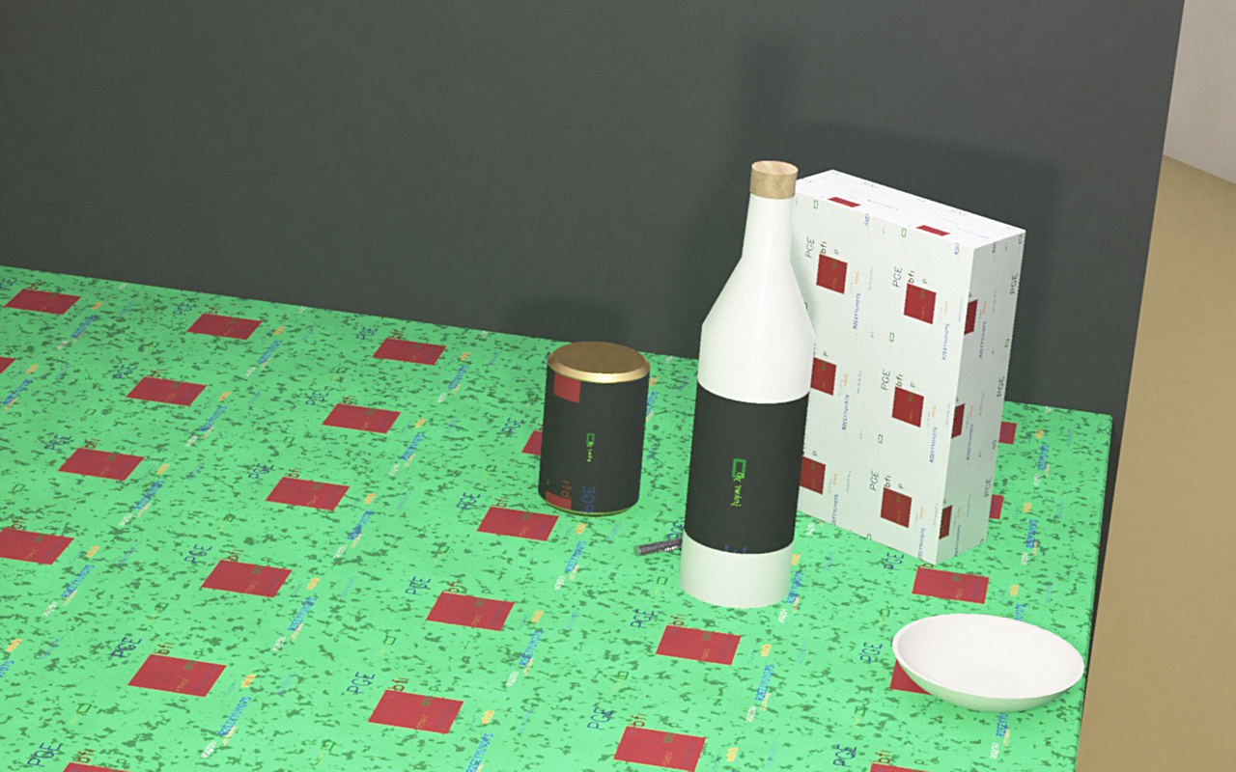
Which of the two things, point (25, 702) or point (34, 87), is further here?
point (34, 87)

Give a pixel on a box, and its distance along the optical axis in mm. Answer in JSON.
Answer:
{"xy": [903, 362], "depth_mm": 2266}

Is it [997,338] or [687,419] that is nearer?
[997,338]

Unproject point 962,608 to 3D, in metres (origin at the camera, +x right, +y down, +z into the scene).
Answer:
(0.236, 0.153, 2.224)

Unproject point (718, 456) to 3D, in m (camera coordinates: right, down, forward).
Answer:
(0.067, 0.047, 2.163)

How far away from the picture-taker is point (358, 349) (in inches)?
102.49

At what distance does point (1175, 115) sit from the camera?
5.526 meters

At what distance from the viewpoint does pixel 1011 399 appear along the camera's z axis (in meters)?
2.605

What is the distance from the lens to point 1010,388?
2.602 metres

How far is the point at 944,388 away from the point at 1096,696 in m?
1.380

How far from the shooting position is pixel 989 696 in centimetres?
203.9

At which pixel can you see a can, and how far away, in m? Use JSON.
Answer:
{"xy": [593, 428], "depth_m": 2.294}

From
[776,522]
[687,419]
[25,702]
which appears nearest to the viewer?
[25,702]

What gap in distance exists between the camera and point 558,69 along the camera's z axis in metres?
2.578

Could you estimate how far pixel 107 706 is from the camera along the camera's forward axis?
199.0cm

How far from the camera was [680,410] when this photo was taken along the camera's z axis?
2.532 metres

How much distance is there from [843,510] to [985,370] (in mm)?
155

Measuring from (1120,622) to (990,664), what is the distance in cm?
164.0

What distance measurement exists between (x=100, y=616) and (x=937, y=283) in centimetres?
61.1
